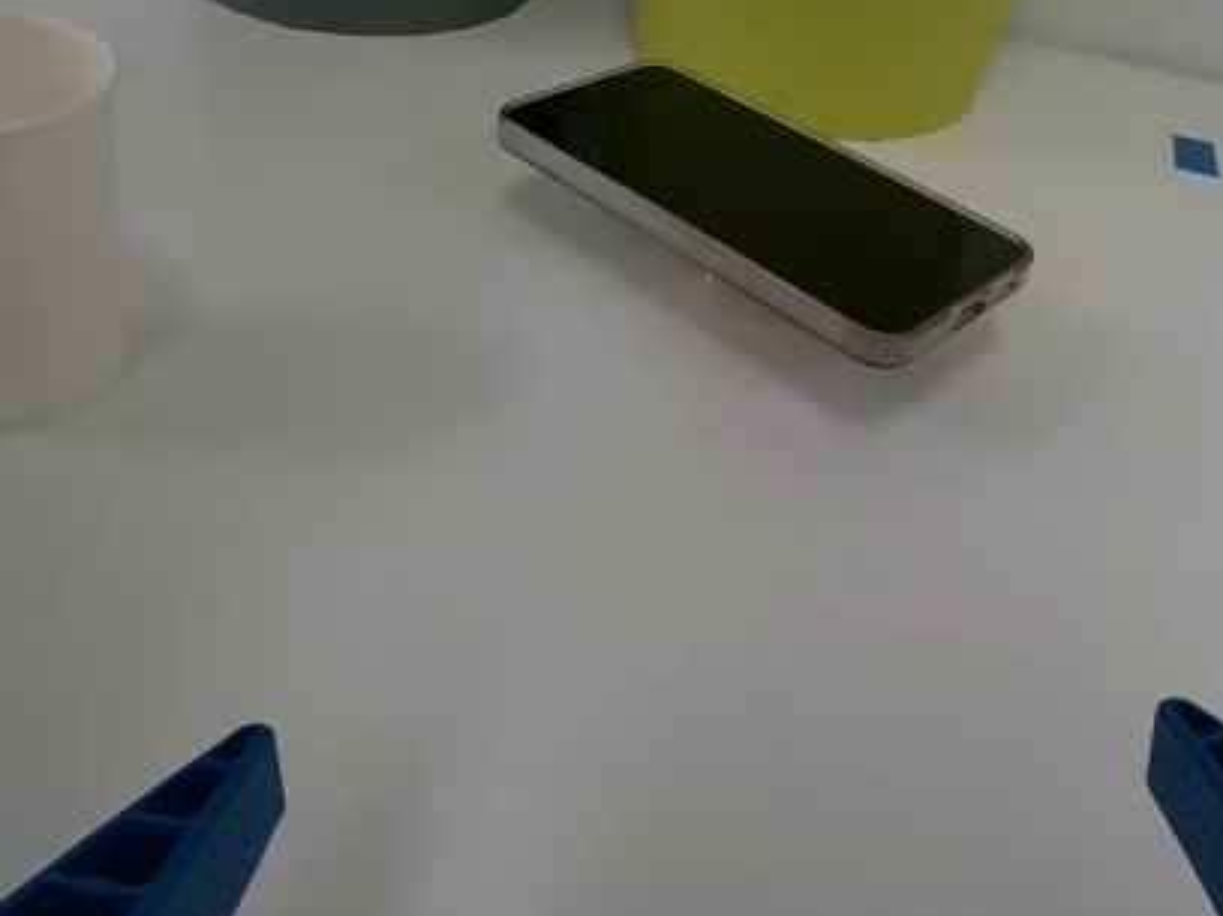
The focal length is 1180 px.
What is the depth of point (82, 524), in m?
0.27
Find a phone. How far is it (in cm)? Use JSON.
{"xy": [872, 265], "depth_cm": 33.1}
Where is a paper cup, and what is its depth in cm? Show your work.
Location: (61, 292)
Edges: (63, 25), (63, 409)
Size in the image = 409 - 25 = 384 px
Real size: about 9.6 cm
Distance = focal length * real size / size in the image = 1180 * 9.6 / 384 = 29.5 cm
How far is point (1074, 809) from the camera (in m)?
0.24
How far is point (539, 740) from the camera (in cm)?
24.1
